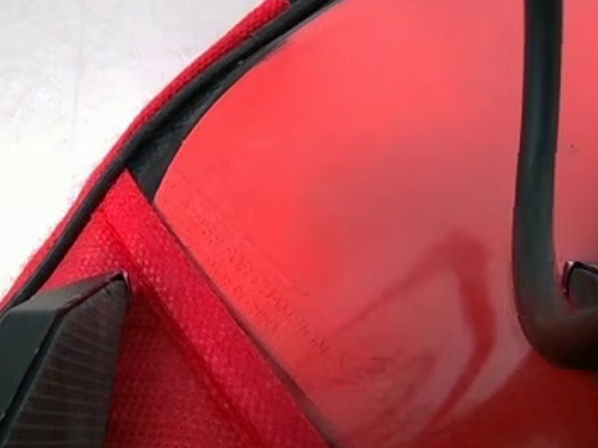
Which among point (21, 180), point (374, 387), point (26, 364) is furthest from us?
point (21, 180)

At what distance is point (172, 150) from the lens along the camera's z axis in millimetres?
116

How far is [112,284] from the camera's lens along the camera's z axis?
0.090 m

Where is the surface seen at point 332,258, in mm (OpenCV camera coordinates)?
(5, 5, 103)

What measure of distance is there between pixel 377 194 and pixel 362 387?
0.030 m

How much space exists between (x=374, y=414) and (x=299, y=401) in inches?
0.42

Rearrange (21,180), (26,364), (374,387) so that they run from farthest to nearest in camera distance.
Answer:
1. (21,180)
2. (374,387)
3. (26,364)

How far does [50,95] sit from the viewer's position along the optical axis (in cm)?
13.8

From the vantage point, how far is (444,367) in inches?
3.74

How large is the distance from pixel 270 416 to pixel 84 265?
0.130 ft

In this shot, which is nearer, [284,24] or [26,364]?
[26,364]

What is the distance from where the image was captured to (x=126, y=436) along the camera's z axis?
0.094 meters

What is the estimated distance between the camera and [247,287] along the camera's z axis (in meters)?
0.103

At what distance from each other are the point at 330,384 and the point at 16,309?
44 mm

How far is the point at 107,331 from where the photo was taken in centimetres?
8.7

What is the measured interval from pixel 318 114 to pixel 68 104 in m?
0.055

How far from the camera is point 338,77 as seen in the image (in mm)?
117

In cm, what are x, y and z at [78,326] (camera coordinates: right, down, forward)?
(-2.6, 1.2, 7.9)

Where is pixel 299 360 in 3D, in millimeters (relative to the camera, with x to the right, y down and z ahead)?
(0, 20, 97)

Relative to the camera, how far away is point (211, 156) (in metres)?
0.113

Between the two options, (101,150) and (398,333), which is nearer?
(398,333)

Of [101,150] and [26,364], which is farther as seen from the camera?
[101,150]
